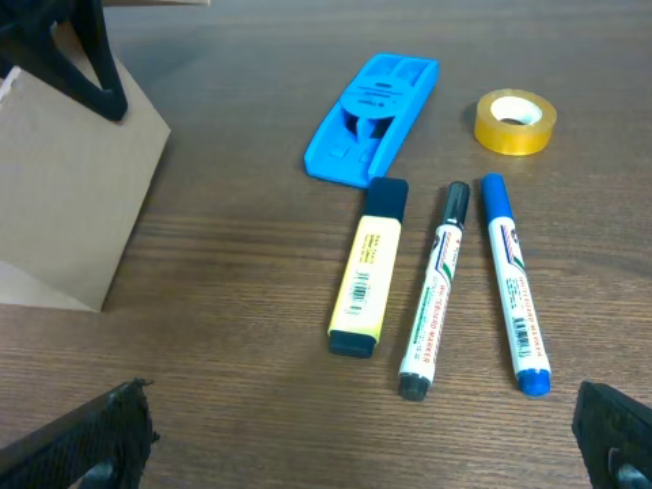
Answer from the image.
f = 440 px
<question>Along the gripper's pointing direction, how far is the fingertip plane from the yellow tape roll at [508, 106]?
(A) 85 mm
(B) 475 mm
(C) 267 mm
(D) 150 mm</question>
<answer>C</answer>
<question>What's the spacing between the jaw tips and the blue-capped marker at [531, 367]?
(A) 72 mm
(B) 439 mm
(C) 240 mm
(D) 131 mm</question>
<answer>D</answer>
<question>For the hand to aim right at the yellow tape roll at [508, 106], up or down according to its camera?
(A) down
(B) up</question>
<answer>B</answer>
<question>In this image, is the yellow highlighter at [360, 306] less than 70 mm from the tips of the fingers?
(A) No
(B) Yes</question>
<answer>A</answer>
<question>Relative to my fingertips, how far to the side is the yellow tape roll at [508, 106]?
(A) 103 mm left
(B) 103 mm right</question>
<answer>B</answer>
